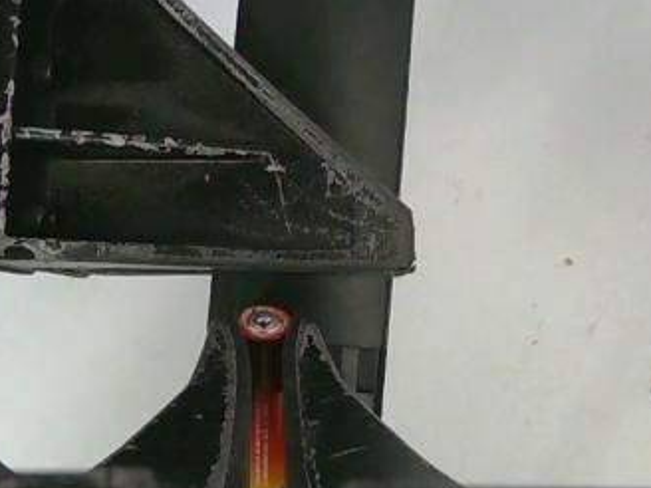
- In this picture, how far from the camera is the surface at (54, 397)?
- 396 mm
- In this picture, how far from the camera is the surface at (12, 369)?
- 403 mm
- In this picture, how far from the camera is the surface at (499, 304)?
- 399 mm
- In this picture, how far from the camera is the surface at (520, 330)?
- 393 mm
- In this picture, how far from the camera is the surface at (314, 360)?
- 123 mm
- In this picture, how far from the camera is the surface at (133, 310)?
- 412 mm
